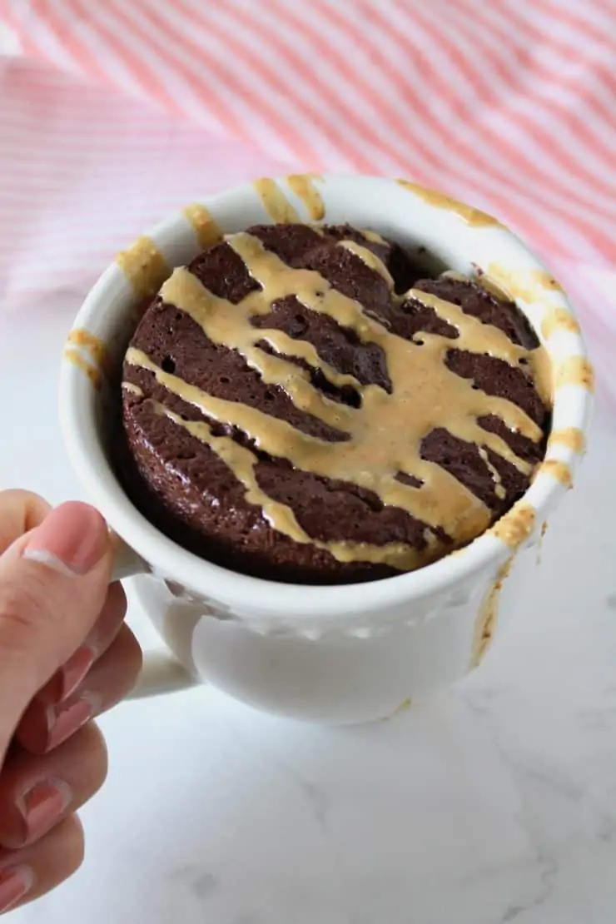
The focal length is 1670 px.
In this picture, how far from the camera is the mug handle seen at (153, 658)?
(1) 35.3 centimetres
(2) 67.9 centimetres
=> (1)
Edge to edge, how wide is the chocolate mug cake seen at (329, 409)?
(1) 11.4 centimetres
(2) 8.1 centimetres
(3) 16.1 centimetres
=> (2)
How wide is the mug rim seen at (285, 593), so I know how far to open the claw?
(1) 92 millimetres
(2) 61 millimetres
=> (1)
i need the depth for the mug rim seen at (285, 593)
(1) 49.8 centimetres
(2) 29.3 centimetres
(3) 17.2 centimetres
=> (2)
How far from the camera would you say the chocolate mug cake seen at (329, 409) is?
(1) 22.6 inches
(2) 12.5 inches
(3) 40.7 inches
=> (2)
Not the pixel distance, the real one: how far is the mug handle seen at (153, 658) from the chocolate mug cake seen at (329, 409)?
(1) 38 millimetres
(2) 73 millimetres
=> (2)
